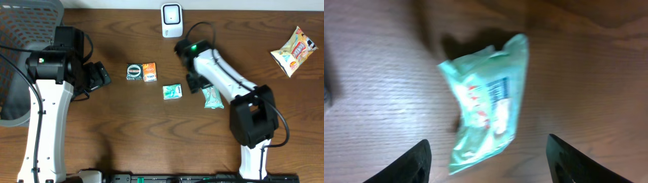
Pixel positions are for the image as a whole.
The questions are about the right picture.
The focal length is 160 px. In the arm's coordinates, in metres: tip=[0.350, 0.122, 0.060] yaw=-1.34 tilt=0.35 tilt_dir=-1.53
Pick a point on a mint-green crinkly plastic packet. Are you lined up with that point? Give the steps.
Mint-green crinkly plastic packet: at (486, 101)
Spot straight below the gripper: (465, 108)
Offset right in the picture ≈ 0.015 m
Offset up in the picture ≈ 0.008 m
Picture right, in the arm's axes = (cos(yaw), sin(yaw)) = (cos(-1.34), sin(-1.34)) = (0.229, -0.973)
Picture up, in the arm's axes = (-sin(yaw), cos(yaw)) = (0.973, 0.229)
Move = offset right * picture right + offset up * picture up = 0.015 * (0.229, -0.973) + 0.008 * (0.973, 0.229) = (0.011, -0.013) m
Goal = tip + move = (0.350, 0.122) + (0.011, -0.013) = (0.361, 0.109) m
Distance to move = sqrt(0.011^2 + (-0.013)^2) = 0.017 m
Lined up (within 0.02 m)? 0.017 < 0.02, so yes
